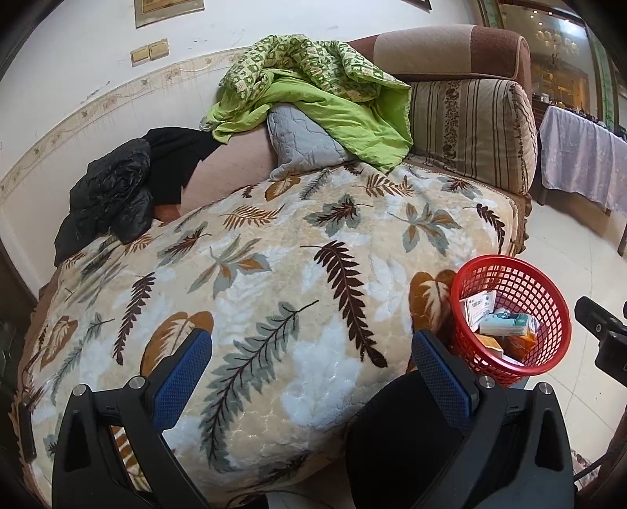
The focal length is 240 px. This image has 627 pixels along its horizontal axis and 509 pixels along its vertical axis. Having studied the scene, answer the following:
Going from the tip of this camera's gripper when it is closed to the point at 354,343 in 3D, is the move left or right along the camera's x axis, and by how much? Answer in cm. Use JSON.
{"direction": "right", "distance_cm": 4.9}

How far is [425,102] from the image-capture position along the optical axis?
2.057ft

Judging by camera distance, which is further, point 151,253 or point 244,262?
point 151,253

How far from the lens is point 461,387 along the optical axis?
61 mm

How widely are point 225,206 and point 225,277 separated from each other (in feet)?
1.116

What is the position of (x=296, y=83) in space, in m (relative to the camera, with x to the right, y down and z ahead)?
(-0.059, -0.665, 0.725)

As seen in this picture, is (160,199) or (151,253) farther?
(160,199)

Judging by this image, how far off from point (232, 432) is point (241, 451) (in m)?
0.025

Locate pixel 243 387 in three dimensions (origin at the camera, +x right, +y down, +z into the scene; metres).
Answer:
(-0.074, 0.137, 0.228)

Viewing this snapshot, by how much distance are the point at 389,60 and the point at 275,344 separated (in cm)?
100.2

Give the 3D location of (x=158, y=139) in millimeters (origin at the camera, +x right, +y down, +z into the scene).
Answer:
(-588, -464, 701)

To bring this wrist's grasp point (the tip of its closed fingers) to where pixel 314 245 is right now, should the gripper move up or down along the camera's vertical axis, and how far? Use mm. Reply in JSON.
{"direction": "up", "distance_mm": 61}

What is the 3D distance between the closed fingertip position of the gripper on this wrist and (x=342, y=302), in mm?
180

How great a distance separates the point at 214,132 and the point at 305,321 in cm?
77.4

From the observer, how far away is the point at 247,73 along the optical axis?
25.64 inches

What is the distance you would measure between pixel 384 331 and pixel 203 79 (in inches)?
45.04

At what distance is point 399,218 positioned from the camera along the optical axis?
1.450 ft

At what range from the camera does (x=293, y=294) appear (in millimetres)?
329

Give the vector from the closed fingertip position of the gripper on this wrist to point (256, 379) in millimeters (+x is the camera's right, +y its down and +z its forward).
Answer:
(-61, 95, 106)

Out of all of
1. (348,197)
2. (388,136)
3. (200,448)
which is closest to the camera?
(200,448)

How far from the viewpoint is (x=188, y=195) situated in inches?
27.86

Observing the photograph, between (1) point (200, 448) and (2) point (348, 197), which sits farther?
(2) point (348, 197)

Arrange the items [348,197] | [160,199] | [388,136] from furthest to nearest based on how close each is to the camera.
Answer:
[388,136] → [160,199] → [348,197]

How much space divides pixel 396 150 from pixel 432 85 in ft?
0.953

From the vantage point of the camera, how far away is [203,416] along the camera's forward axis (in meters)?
0.203

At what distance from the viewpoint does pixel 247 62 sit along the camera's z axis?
648 mm

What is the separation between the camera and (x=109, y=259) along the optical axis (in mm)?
515
